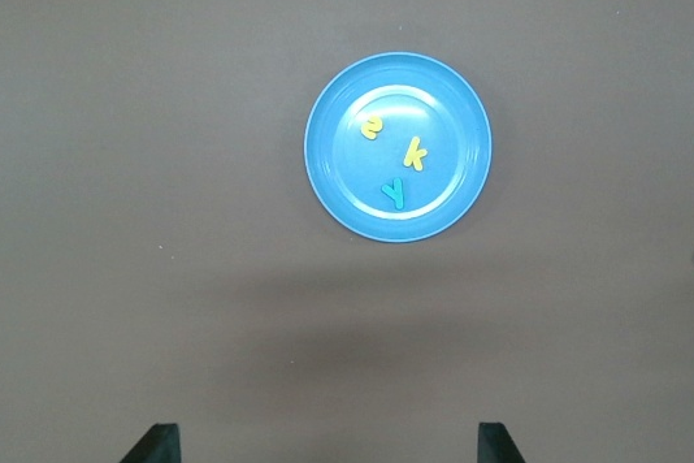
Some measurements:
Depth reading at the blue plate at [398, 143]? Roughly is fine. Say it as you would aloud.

fifty-five centimetres

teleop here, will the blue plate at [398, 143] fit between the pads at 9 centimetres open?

no

